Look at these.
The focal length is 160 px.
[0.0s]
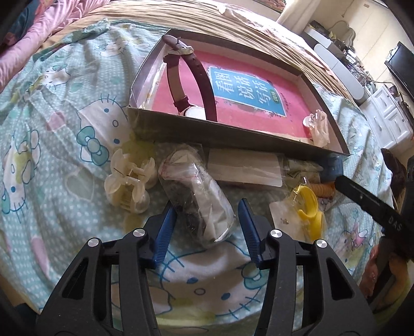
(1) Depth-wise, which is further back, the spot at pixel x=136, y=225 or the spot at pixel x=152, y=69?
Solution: the spot at pixel x=152, y=69
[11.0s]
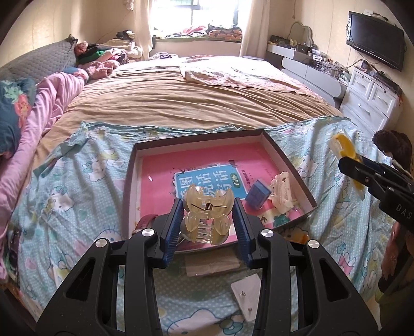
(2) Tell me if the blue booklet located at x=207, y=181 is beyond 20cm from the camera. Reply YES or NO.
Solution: YES
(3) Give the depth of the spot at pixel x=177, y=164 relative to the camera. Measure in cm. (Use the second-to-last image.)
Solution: 11.4cm
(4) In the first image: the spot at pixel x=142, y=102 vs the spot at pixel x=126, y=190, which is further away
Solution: the spot at pixel x=142, y=102
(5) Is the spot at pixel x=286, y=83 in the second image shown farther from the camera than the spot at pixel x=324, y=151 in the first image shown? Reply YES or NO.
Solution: YES
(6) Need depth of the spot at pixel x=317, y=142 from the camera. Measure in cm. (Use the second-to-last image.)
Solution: 20.1cm
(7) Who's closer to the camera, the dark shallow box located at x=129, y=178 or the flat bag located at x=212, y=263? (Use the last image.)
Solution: the flat bag
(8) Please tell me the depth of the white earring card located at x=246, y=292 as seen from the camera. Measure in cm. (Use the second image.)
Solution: 15.0cm
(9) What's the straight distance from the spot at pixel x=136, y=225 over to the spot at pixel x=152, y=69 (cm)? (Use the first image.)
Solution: 17.6cm
